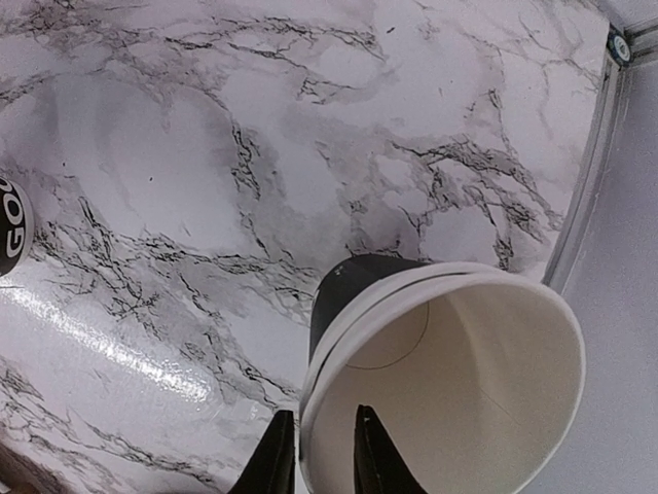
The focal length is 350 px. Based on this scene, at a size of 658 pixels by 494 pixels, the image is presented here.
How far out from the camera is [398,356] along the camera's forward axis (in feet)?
0.566

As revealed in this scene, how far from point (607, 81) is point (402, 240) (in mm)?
245

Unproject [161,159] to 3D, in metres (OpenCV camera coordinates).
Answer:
(-0.090, -0.048, 0.183)

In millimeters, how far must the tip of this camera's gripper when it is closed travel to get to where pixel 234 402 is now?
134

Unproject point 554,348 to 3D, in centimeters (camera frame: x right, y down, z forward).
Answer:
(8.2, 3.6, 10.2)

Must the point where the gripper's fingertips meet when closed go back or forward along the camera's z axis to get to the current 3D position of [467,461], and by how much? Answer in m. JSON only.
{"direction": "forward", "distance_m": 0.019}

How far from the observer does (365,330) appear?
0.088m

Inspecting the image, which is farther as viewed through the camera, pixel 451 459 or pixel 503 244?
pixel 503 244

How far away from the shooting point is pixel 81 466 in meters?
0.200

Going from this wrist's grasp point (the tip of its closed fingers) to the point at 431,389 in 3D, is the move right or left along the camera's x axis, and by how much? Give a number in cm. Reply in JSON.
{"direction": "right", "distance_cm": 4.9}

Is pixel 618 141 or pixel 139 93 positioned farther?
pixel 618 141

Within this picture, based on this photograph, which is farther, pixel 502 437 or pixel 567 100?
pixel 567 100

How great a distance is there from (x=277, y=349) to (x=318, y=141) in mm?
122

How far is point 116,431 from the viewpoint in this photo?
0.200m

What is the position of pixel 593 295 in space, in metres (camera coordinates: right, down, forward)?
(0.227, 0.043, 0.233)

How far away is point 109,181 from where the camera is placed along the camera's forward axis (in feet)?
0.593

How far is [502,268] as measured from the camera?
0.701ft

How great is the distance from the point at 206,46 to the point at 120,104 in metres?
0.061

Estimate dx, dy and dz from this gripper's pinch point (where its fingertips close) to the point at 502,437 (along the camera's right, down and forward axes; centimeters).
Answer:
(7.0, 2.4, 1.9)

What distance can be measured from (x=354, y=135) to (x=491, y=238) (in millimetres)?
109

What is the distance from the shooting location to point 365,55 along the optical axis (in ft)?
0.615

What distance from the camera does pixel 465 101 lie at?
19.7cm

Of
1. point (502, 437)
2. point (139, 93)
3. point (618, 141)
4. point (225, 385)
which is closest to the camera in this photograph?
point (502, 437)

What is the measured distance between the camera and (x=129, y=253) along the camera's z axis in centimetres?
18.7

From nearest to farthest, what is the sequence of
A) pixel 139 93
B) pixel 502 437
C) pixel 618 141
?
pixel 502 437, pixel 139 93, pixel 618 141

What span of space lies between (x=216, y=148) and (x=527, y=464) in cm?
21.0

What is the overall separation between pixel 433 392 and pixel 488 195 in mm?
128
